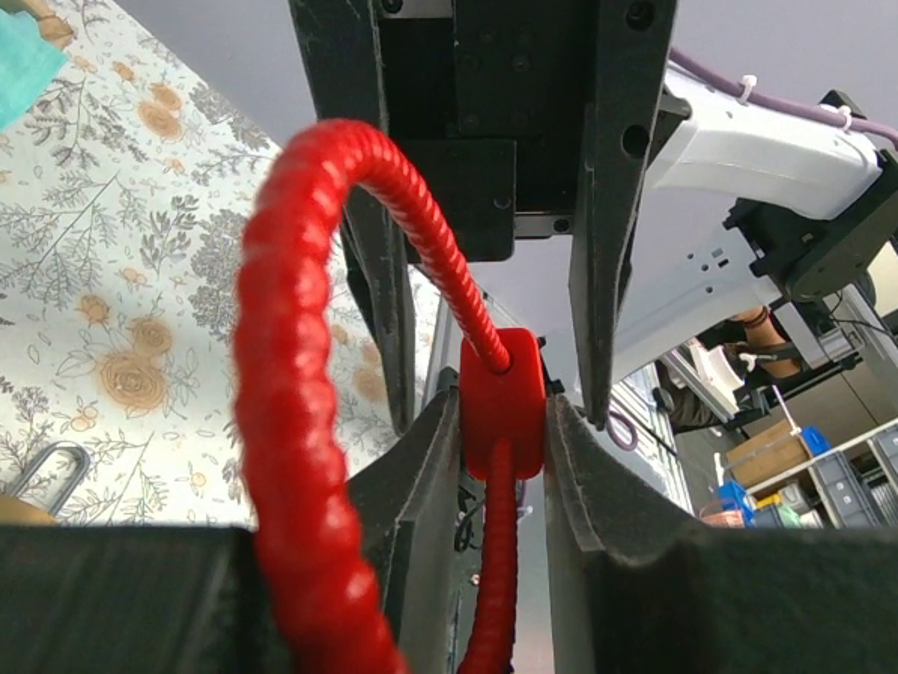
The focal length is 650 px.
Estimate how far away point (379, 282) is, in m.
0.18
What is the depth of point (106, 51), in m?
0.57
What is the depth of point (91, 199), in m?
0.47
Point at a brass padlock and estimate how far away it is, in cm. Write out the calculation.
Location: (6, 504)
Endpoints: (20, 476), (57, 511)
Size in pixels = √((57 − 20)² + (511 − 476)²) = 51 px
Physical size ≈ 2.6 cm
Distance from the camera = focal length × physical size ÷ size in pixels = 650 × 2.6 ÷ 51 = 33.1 cm
